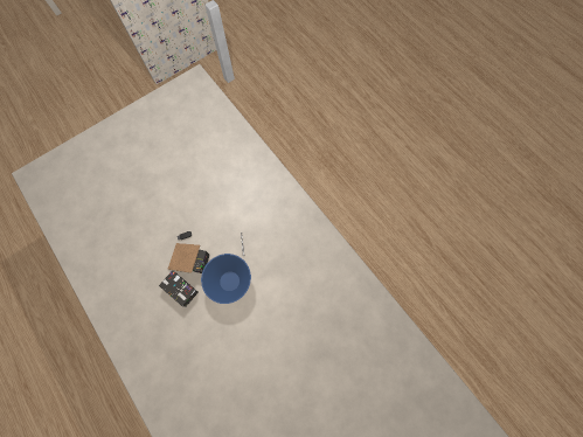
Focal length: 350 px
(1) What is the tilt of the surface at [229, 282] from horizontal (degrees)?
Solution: 0
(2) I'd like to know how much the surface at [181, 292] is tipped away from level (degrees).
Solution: 0
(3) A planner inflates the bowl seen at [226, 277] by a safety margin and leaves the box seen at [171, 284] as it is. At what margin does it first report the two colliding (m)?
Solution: 0.04
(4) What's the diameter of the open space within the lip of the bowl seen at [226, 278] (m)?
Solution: 0.14
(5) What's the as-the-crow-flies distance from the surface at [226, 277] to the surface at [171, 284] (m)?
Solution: 0.17
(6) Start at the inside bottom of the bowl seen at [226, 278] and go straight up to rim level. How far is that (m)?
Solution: 0.07
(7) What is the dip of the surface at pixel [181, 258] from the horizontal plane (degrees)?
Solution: 33
